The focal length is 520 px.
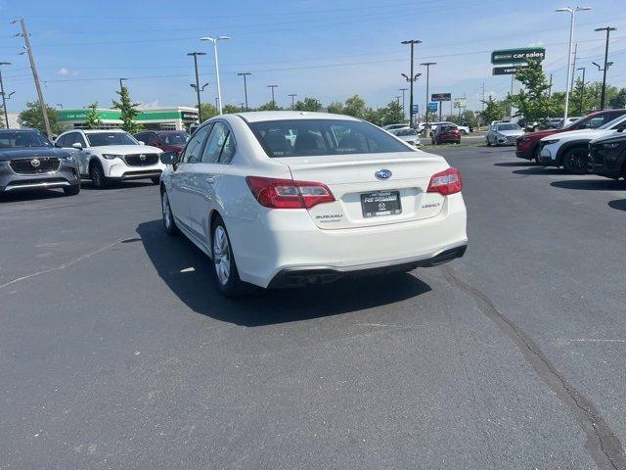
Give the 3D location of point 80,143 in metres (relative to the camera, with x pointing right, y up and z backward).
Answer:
(-6.78, 2.67, -15.14)

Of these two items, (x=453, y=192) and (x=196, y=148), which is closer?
(x=453, y=192)

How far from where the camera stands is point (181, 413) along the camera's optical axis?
2.93 m

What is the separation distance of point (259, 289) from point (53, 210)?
804 cm

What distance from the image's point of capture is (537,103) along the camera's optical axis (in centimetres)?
3884

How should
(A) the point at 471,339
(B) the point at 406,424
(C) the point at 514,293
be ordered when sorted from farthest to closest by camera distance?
(C) the point at 514,293 → (A) the point at 471,339 → (B) the point at 406,424

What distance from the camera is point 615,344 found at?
11.7ft

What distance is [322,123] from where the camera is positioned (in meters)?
4.99

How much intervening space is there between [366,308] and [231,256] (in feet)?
4.01

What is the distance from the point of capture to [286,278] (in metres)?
3.85

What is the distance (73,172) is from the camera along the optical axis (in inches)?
502

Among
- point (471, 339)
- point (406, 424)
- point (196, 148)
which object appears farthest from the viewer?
point (196, 148)

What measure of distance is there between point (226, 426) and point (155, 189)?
40.9 ft

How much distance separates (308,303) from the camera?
455cm

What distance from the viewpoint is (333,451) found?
2.55 meters

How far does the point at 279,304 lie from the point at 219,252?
74 centimetres

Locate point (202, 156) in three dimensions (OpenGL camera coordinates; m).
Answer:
(-1.18, 0.84, -5.54)

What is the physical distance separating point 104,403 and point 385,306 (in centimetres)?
232

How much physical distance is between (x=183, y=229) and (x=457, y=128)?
38741mm

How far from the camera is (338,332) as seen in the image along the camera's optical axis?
3922mm

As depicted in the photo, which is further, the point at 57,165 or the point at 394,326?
the point at 57,165

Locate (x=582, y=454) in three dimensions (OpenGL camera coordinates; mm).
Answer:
(1281, -1044, -2467)

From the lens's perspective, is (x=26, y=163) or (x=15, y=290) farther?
(x=26, y=163)
